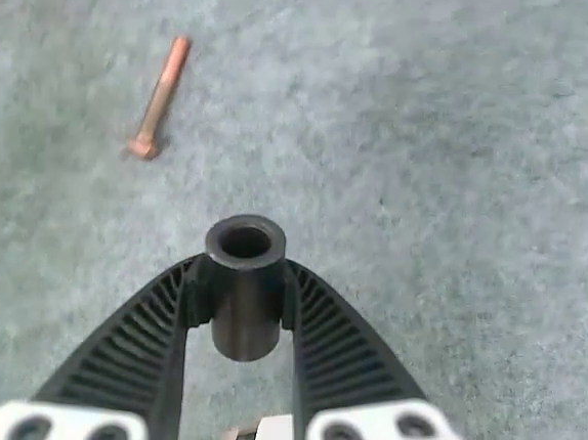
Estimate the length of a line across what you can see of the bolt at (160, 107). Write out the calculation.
True size ≈ 7.5 cm
Opposite edges: (138, 156), (190, 42)
Size in pixels = √((190 - 138)² + (156 - 42)²) = 125 px
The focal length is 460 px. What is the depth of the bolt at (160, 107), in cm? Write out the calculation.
Distance = focal length × true size / size in pixels = 460 × 7.5 / 125 = 27.6 cm
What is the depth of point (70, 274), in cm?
27.0
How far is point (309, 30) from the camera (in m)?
0.27
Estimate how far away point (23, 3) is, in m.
0.28
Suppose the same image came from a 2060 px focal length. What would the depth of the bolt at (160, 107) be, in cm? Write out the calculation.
Distance = focal length × true size / size in pixels = 2060 × 7.5 / 125 = 123.6 cm
